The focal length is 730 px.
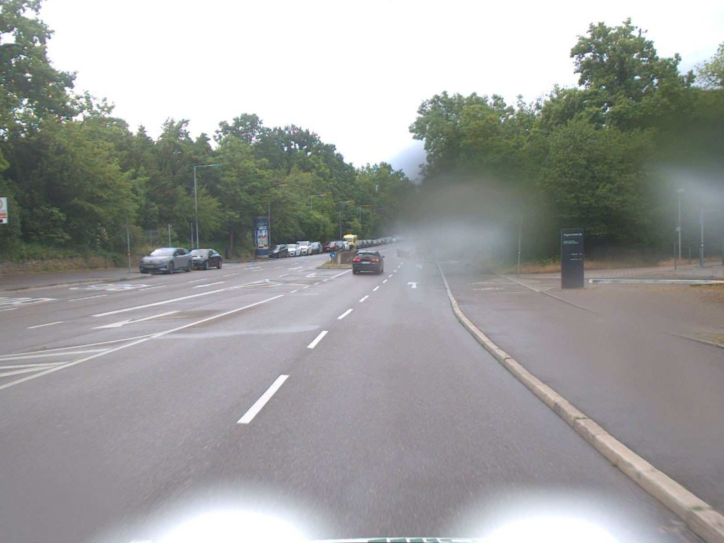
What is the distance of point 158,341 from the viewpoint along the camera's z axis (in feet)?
45.1

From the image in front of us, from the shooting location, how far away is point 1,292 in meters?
26.7

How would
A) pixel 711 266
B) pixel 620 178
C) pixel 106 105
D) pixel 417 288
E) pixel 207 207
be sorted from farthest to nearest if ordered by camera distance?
pixel 106 105 > pixel 207 207 > pixel 620 178 > pixel 711 266 > pixel 417 288

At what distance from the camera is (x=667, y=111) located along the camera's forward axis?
51.4m

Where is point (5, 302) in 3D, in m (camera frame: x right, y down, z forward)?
(-11.04, 0.92, 23.05)

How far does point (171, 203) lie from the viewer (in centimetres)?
6565

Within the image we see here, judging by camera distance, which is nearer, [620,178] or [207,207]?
[620,178]

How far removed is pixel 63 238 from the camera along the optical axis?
45.5 meters

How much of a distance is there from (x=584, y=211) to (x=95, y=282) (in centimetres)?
2675

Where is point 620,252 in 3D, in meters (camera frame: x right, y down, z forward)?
(16.60, -1.17, 46.32)

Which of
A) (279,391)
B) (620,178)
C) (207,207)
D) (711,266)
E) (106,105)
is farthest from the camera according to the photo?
(106,105)

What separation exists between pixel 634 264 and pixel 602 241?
4.95 metres

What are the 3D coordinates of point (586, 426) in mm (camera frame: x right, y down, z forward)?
(2122, 1400, 6856)

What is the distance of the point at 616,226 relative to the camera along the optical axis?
44254 mm

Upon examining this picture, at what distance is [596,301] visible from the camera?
20881mm

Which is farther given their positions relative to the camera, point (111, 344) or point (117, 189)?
point (117, 189)

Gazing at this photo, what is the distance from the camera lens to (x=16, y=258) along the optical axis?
40.8 metres

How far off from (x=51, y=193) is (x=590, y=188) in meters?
33.0

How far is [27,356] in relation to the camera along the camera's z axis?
1151cm

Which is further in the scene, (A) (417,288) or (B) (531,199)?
(B) (531,199)

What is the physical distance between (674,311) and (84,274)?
3139 centimetres

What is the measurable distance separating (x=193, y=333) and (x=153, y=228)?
167 ft

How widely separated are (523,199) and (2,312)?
102ft
